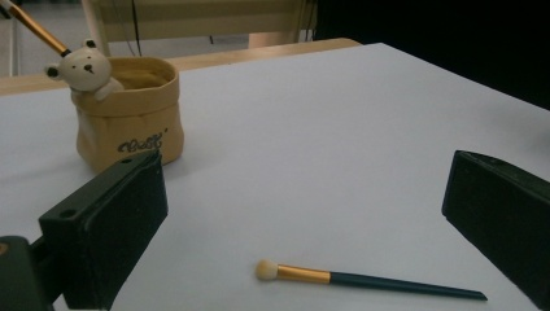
Any pot in view? Return a boolean.
True
Using depth, how far is pixel [483, 274] from pixel [94, 128]? Reply in plain English.
Pixel [483, 274] and pixel [94, 128] sit about 0.304 m from each other.
Can the camera see the brush right now? Return a boolean.
True
